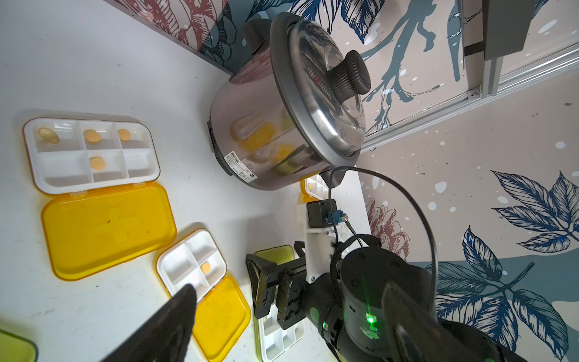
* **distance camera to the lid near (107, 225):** 20.3 centimetres
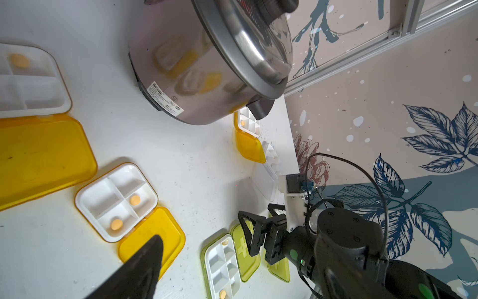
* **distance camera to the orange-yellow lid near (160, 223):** 23.7 centimetres
